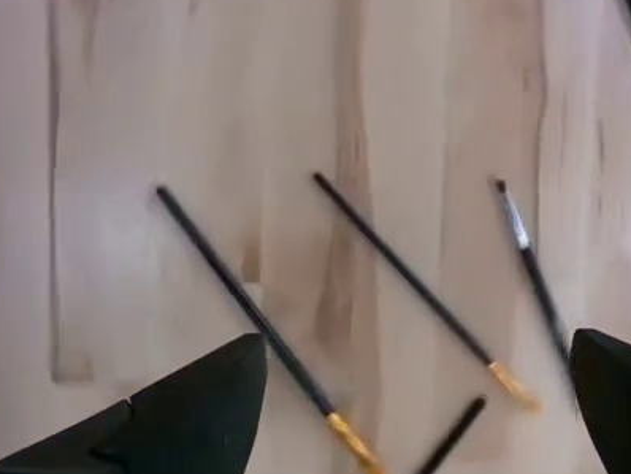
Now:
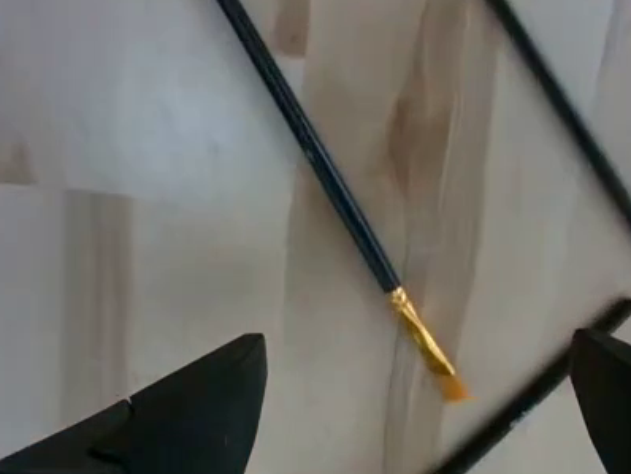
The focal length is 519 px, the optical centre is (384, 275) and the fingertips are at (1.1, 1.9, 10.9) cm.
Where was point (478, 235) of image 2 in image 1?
[379, 372]
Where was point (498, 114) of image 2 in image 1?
[381, 299]
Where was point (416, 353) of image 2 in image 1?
[349, 454]
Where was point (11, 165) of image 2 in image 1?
[83, 370]
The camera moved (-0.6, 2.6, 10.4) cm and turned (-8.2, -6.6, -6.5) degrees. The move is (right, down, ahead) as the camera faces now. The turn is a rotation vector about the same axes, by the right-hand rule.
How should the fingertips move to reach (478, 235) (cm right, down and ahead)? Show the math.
Same point in image 1: (379, 372)
Lens distortion: small
Without the rotation = (379, 372) rotated by (8.2, 6.6, 6.5) degrees = (432, 299)
Parallax in y = 299 − 235 = 64 px
Pixels from centre = 299 − 275 = 24 px
Depth = (focal length × move down − pixels from centre × move ahead) / parallax = (519 × 2.6 − 24 × 10.4) / 64 = (1349.4 − 249.6) / 64 = 1099.8 / 64 = 17.2 cm
Right of the camera = (x − centre x) × depth / focal length = (478 − 384) × 17.2 / 519 = 3.1 cm
Down from the camera = (y − centre y) × depth / focal length = (235 − 275) × 17.2 / 519 = -1.3 cm
From the fingertips = (right, down, depth) − fingertips = (3.1, -1.3, 17.2) − (1.1, 1.9, 10.9) = (2.0, -3.2, 6.3) cm
Between the fingers? no
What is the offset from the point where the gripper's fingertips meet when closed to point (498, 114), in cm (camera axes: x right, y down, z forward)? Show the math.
Same point in image 1: (381, 299)
Lens distortion: small
Without the rotation = (381, 299) rotated by (8.2, 6.6, 6.5) degrees = (443, 227)
Parallax in y = 227 − 114 = 113 px
Pixels from centre = 227 − 275 = -48 px
Depth = (focal length × move down − pixels from centre × move ahead) / parallax = (519 × 2.6 − (-48) × 10.4) / 113 = (1349.4 − (-499.2)) / 113 = 1848.6 / 113 = 16.4 cm
Right of the camera = (x − centre x) × depth / focal length = (498 − 384) × 16.4 / 519 = 3.6 cm
Down from the camera = (y − centre y) × depth / focal length = (114 − 275) × 16.4 / 519 = -5.1 cm
From the fingertips = (right, down, depth) − fingertips = (3.6, -5.1, 16.4) − (1.1, 1.9, 10.9) = (2.5, -7.0, 5.5) cm
Between the fingers? no
